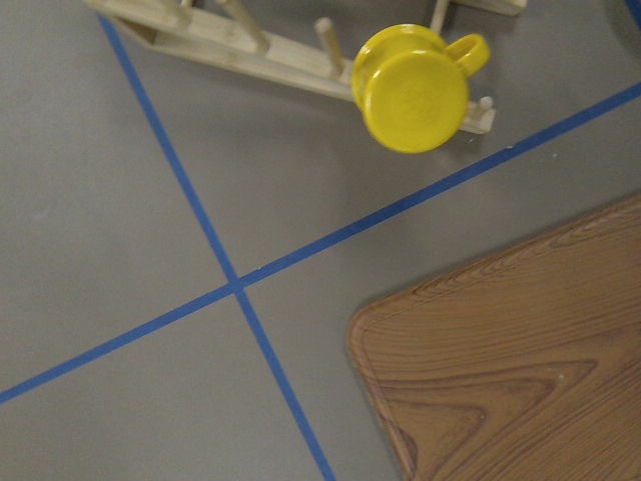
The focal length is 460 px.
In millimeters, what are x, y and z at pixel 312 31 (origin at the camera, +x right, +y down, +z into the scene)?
(-6, -182, 400)

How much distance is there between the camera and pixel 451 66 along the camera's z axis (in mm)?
282

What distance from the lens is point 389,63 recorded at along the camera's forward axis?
0.285m

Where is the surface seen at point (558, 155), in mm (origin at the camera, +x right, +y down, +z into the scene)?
(194, -71, 378)

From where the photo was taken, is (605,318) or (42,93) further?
(42,93)

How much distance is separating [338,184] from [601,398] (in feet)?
0.898

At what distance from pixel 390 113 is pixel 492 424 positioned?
0.867ft

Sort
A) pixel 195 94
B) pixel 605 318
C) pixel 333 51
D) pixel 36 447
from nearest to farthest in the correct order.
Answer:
1. pixel 333 51
2. pixel 605 318
3. pixel 195 94
4. pixel 36 447

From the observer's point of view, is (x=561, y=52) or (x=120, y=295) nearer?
(x=561, y=52)

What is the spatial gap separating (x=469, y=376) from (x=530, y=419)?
0.059 meters

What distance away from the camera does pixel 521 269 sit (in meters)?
0.372

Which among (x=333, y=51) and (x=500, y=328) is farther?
(x=500, y=328)

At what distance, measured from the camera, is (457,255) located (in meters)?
0.392

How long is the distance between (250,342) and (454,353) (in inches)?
6.97

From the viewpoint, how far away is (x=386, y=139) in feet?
1.006

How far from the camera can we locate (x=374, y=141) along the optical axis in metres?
0.399

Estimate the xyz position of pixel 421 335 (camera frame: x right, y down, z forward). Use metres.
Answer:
(0.084, 0.077, 0.386)

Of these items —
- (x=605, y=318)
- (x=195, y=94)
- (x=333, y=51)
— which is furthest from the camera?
(x=195, y=94)

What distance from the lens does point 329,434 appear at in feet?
1.358

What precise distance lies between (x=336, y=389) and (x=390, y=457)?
75 mm

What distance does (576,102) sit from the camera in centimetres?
37.5

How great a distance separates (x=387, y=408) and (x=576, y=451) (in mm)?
154

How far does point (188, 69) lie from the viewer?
0.418 meters
